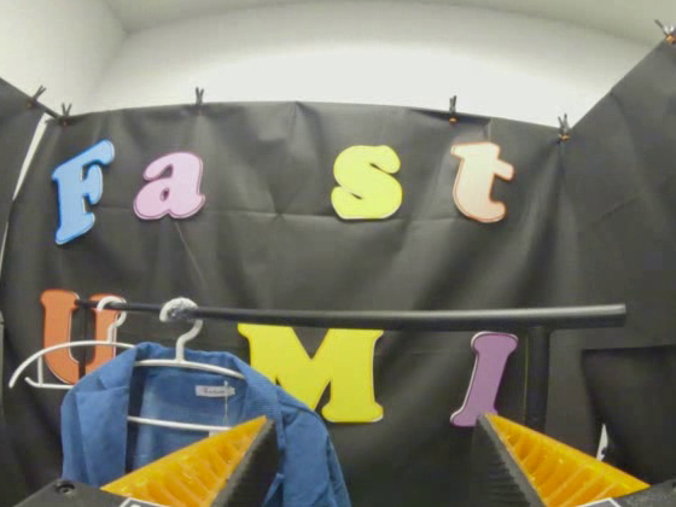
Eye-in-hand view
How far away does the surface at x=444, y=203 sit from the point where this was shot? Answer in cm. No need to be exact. 101 centimetres
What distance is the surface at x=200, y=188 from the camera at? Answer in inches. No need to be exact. 39 inches
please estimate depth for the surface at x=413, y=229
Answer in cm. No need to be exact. 99 centimetres
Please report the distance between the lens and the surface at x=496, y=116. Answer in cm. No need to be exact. 115 centimetres
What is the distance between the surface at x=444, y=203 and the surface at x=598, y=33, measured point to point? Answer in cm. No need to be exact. 230 centimetres
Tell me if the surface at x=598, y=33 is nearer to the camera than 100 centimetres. no
